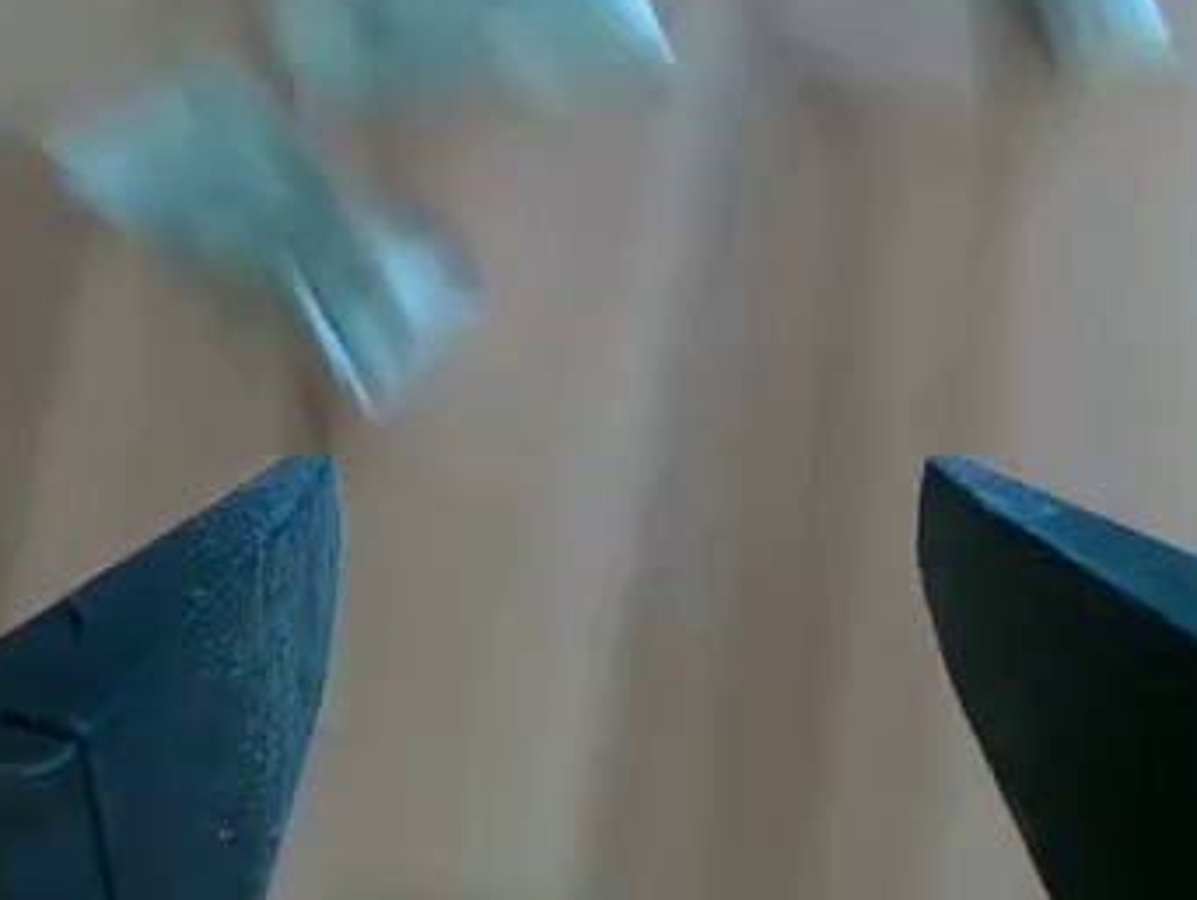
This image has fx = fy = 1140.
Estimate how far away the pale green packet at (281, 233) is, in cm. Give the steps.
Real span: about 6.3 cm
Opposite edges: (124, 107), (435, 357)
Span in pixels = sqrt((435 - 124)^2 + (357 - 107)^2) = 399 px
Depth = focal length * real span / span in pixels = 1140 * 6.3 / 399 = 18.0 cm
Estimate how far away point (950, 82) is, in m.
0.196
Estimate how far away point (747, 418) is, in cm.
18.1
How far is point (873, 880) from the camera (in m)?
0.171
